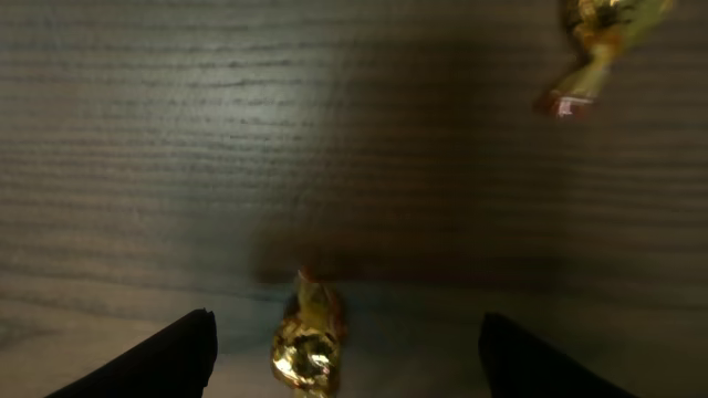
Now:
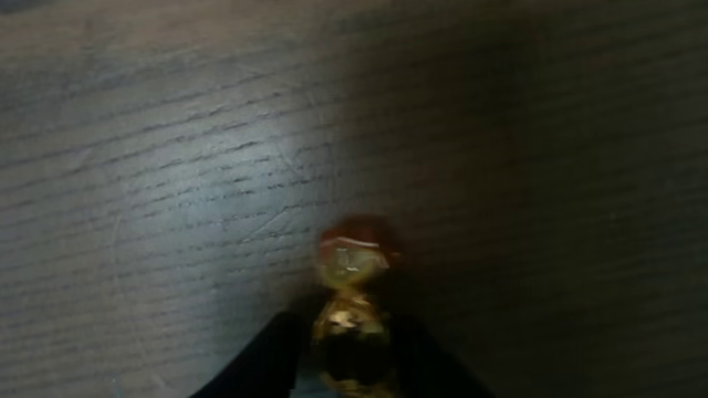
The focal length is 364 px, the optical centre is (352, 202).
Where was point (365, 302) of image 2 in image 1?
moved
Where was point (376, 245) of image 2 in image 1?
moved
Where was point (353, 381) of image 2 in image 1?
moved
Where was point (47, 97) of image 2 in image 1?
out of view
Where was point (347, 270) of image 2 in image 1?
moved
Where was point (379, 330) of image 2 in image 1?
on the gripper
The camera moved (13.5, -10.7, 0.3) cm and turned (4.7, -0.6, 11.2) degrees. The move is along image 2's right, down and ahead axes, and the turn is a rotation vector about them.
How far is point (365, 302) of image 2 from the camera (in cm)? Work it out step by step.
In image 1: it moved, so can't triangulate
Estimated depth ≈ 8.5 cm
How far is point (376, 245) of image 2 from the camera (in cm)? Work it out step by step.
In image 1: it moved, so can't triangulate
Estimated depth ≈ 8.6 cm
